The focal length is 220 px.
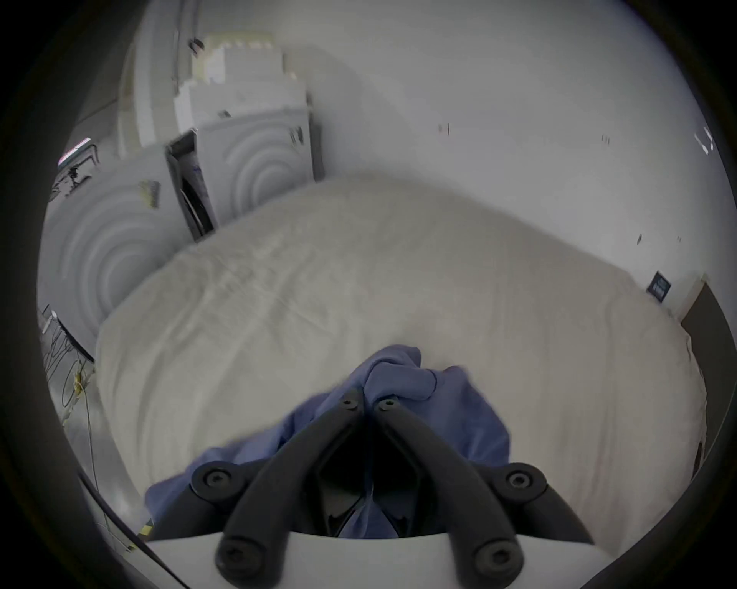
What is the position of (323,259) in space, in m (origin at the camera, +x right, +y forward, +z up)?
(-0.090, 0.419, 0.071)

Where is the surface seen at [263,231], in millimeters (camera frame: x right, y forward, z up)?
(-270, 497, 162)

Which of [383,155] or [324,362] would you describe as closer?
[324,362]

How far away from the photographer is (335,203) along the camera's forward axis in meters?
0.633

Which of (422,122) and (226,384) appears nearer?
(226,384)

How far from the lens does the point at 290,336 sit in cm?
29.1

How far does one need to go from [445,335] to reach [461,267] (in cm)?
18.7

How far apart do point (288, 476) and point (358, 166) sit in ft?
3.763

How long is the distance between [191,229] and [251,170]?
12.25 inches

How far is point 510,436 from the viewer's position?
0.192 meters

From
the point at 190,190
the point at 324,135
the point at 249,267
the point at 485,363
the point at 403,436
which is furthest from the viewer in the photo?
the point at 324,135

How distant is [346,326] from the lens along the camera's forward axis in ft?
1.014

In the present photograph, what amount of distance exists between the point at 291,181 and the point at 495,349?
3.241 feet

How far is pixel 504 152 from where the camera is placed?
60.1 centimetres

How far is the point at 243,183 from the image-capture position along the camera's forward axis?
651 mm

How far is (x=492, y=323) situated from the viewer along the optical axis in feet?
1.045

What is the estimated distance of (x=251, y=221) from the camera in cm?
54.5

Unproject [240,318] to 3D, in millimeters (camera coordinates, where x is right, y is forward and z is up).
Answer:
(-205, 308, -38)

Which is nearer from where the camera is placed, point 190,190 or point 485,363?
point 485,363

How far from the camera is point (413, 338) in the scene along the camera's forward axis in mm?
297

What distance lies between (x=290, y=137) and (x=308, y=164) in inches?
7.14

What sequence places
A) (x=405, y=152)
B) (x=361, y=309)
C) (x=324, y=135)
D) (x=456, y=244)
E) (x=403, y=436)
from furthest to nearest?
(x=324, y=135) > (x=405, y=152) > (x=456, y=244) > (x=361, y=309) > (x=403, y=436)

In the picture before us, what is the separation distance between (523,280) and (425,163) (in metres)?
0.667
